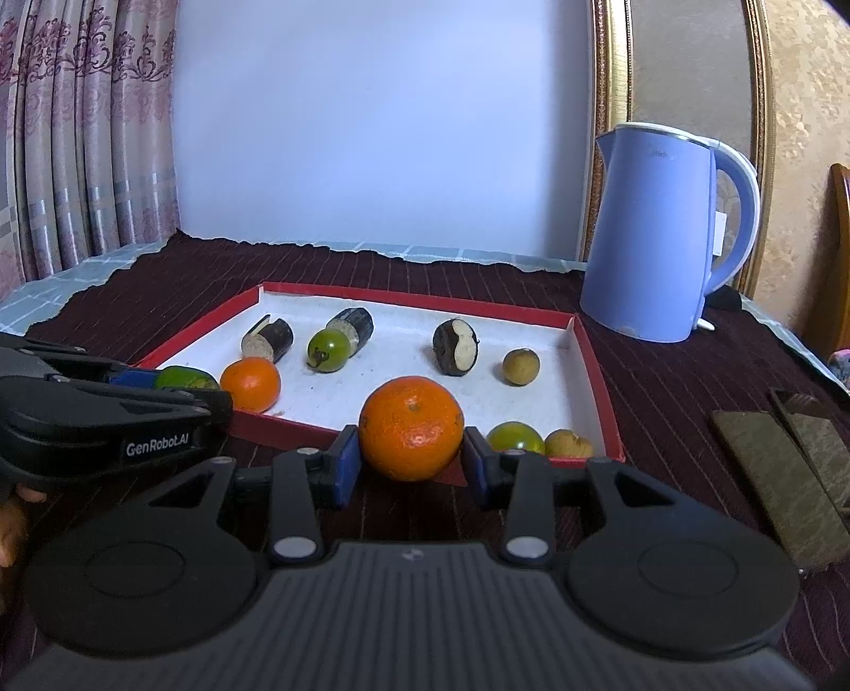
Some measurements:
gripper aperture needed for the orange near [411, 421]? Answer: approximately 3.6 centimeters
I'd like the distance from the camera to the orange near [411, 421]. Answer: approximately 12.7 centimeters
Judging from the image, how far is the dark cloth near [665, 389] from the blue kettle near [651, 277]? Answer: approximately 13.4 centimeters
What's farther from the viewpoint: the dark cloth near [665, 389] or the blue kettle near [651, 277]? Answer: the blue kettle
